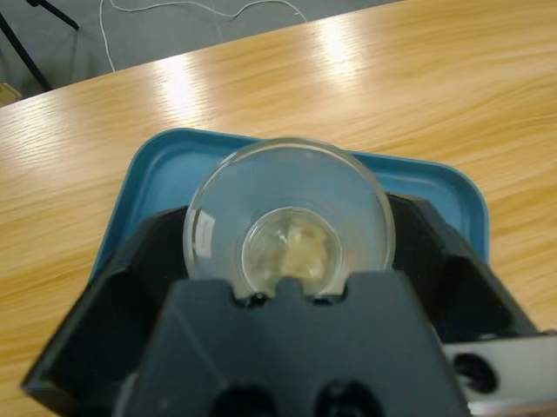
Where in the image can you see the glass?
(287,187)

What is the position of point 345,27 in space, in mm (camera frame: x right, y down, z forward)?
(52, -168, 218)

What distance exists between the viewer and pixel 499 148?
0.184 meters

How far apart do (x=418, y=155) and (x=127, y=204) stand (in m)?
0.208

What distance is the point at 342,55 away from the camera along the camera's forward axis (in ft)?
0.692

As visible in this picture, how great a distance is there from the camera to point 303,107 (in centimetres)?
20.0

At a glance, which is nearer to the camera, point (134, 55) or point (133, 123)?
point (133, 123)

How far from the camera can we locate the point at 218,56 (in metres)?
0.217

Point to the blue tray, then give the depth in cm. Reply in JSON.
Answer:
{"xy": [156, 169], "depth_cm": 18.9}

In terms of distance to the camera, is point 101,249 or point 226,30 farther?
point 226,30

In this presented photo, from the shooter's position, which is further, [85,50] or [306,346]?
[85,50]

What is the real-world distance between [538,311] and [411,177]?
11.3 cm

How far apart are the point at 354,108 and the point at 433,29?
105mm

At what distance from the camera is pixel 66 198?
7.53 inches

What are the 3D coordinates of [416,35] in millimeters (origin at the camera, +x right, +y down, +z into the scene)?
(110, -159, 213)

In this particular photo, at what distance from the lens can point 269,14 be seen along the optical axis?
1204 millimetres

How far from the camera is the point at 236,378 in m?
0.042

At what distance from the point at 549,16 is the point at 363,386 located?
35.9cm

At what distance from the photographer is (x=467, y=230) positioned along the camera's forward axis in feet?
0.543
